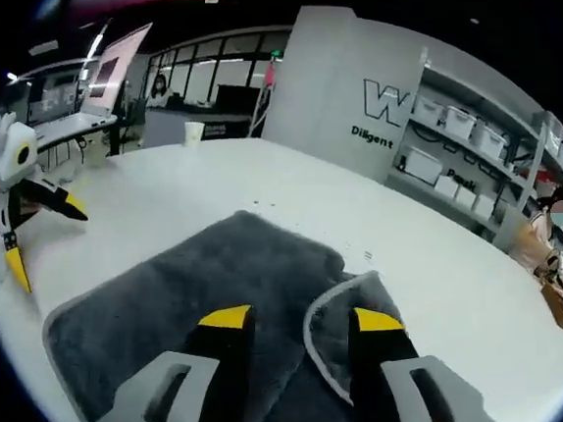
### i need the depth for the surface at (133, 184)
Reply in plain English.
Roughly 0.35 m from the viewpoint.

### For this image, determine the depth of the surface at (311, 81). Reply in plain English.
Estimated at 2.22 m.

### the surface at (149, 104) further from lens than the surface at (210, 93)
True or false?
False.

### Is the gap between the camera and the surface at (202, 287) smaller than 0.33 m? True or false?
True.

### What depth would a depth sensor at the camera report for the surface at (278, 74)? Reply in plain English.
Somewhere near 2.31 m.

